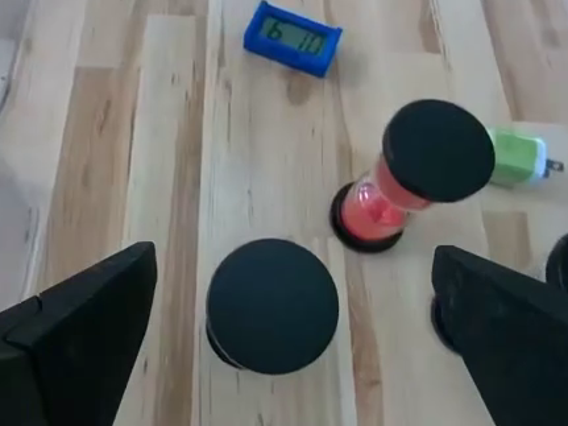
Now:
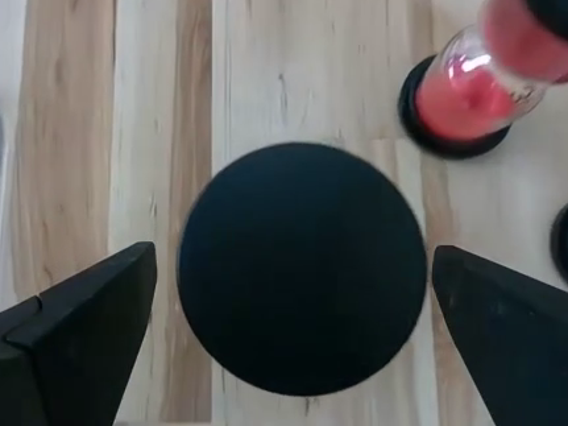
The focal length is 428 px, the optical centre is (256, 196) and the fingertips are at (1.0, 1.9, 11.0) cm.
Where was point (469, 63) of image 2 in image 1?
[371, 192]
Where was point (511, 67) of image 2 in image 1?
[392, 199]
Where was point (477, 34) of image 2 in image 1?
[373, 176]
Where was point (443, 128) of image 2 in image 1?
[358, 232]
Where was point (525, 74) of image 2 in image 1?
[399, 204]
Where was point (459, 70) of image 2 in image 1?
[365, 196]
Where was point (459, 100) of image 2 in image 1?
[367, 215]
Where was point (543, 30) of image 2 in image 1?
[398, 183]
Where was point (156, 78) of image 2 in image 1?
[159, 187]
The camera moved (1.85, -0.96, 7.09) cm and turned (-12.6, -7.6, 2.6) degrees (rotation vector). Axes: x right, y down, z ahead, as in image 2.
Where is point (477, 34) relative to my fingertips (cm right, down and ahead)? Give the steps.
Same point in image 1: (373, 176)
Lens distortion: small
Corrected for the turn = (373, 176) rotated by (12.6, 7.6, -2.6) degrees = (439, 68)
Shift in x = 439 − 477 = -38 px
Pixels from centre = 439 − 256 = 183 px
Depth = (focal length × move right − pixels from centre × move ahead) ÷ shift = (428 × 1.85 − 183 × 7.09) ÷ (-38) = (791.8 − 1297.47) ÷ (-38) = -505.67 ÷ (-38) = 13.3 cm
Right of the camera = (x − centre x) × depth ÷ focal length = (477 − 256) × 13.3 ÷ 428 = 6.9 cm
Down from the camera = (y − centre y) × depth ÷ focal length = (34 − 196) × 13.3 ÷ 428 = -5.0 cm
Offset = (right, down, depth) − fingertips = (6.9, -5.0, 13.3) − (1.0, 1.9, 11.0) = (5.9, -6.9, 2.3) cm
Between the fingers? no
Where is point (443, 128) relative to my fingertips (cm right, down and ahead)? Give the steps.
Same point in image 1: (358, 232)
Lens distortion: small
Corrected for the turn = (358, 232) rotated by (12.6, 7.6, -2.6) degrees = (421, 131)
Shift in x = 421 − 443 = -22 px
Pixels from centre = 421 − 256 = 165 px
Depth = (focal length × move right − pixels from centre × move ahead) ÷ shift = (428 × 1.85 − 165 × 7.09) ÷ (-22) = (791.8 − 1169.85) ÷ (-22) = -378.05 ÷ (-22) = 17.2 cm
Right of the camera = (x − centre x) × depth ÷ focal length = (443 − 256) × 17.2 ÷ 428 = 7.5 cm
Down from the camera = (y − centre y) × depth ÷ focal length = (128 − 196) × 17.2 ÷ 428 = -2.7 cm
Offset = (right, down, depth) − fingertips = (7.5, -2.7, 17.2) − (1.0, 1.9, 11.0) = (6.5, -4.6, 6.2) cm
Between the fingers? no
